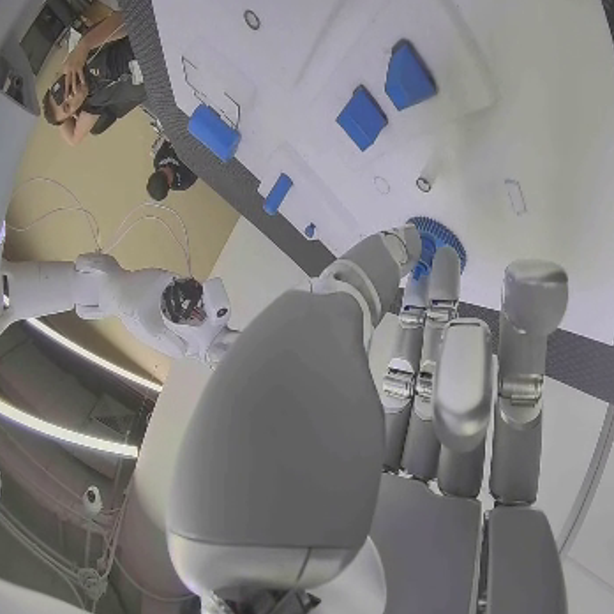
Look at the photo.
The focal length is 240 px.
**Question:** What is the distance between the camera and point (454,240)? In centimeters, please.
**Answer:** 15.1 cm

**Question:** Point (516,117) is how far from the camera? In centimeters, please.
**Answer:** 6.4 cm

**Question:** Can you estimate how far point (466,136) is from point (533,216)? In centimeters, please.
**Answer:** 5.2 cm

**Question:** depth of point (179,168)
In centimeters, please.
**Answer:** 182.4 cm

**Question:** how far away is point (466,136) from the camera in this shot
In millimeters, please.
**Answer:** 91 mm

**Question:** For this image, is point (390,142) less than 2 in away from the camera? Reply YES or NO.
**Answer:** NO

